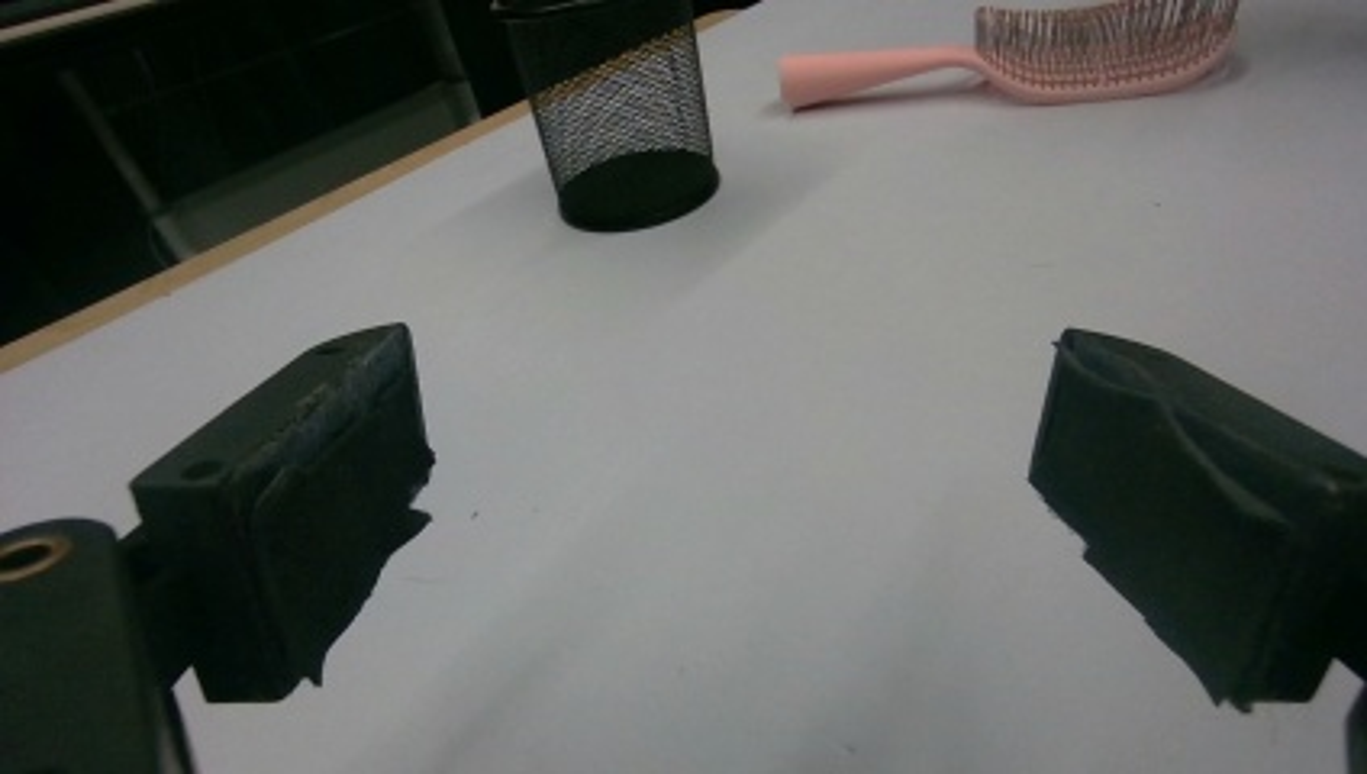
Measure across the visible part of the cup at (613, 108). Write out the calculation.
Real size: about 7.8 cm
Endpoints: (536, 119), (705, 95)
Size in pixels = sqrt((705 - 536)^2 + (119 - 95)^2) = 171 px
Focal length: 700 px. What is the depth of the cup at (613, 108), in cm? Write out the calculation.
Depth = focal length * real size / size in pixels = 700 * 7.8 / 171 = 31.9 cm
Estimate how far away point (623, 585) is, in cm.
17.2
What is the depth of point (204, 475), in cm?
6.5
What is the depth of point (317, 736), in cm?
15.5
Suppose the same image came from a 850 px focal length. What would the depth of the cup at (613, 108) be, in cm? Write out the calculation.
Depth = focal length * real size / size in pixels = 850 * 7.8 / 171 = 38.8 cm
